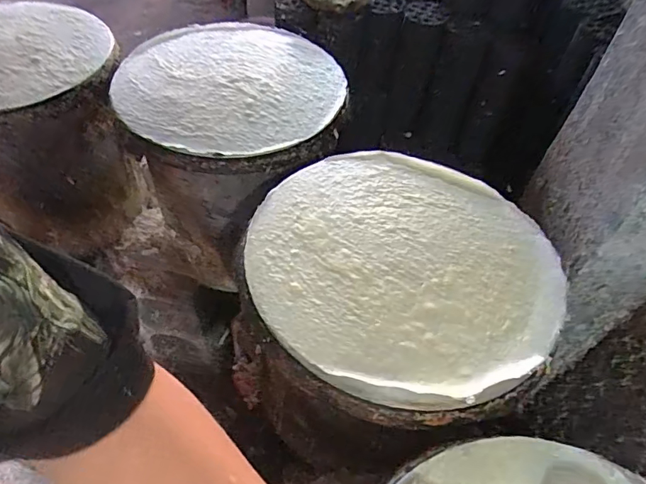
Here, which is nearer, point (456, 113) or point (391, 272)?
point (391, 272)

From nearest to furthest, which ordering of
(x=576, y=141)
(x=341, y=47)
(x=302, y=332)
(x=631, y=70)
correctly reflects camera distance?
(x=302, y=332), (x=631, y=70), (x=576, y=141), (x=341, y=47)

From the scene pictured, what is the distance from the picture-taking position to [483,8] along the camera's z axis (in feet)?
3.146

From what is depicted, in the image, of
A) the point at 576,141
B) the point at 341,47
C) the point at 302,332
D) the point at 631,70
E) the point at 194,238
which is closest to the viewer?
the point at 302,332

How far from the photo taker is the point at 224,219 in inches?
33.06

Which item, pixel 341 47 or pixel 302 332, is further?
pixel 341 47

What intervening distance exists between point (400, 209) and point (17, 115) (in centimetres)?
63.4

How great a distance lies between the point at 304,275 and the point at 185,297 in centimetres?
62.5

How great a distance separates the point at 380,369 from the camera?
1.628 ft

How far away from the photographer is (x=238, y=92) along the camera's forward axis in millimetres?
795

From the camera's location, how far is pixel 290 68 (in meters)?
0.858

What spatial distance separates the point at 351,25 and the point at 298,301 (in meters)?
0.710

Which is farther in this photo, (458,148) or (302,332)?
(458,148)

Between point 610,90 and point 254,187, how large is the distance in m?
0.528

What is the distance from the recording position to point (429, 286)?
0.568 metres

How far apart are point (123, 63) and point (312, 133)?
1.279ft

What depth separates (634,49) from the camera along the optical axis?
622 mm

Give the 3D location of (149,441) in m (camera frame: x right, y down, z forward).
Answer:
(-0.102, 0.117, 0.273)

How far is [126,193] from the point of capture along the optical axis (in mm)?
1055

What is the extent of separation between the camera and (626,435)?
2.387 feet

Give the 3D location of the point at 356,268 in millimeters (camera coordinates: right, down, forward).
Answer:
(40, 32, 574)

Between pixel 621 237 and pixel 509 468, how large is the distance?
1.187ft

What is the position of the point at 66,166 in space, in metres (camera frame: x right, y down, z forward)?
(-0.491, -0.145, 0.891)
